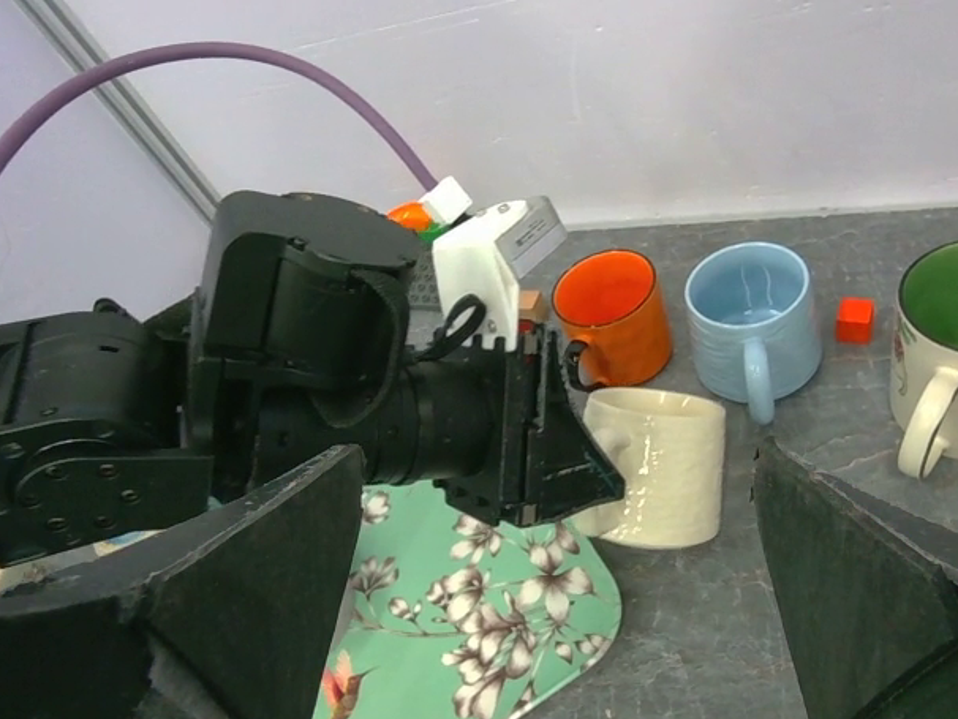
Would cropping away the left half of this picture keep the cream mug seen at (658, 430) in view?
Yes.
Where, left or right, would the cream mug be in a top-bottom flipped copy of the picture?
Right.
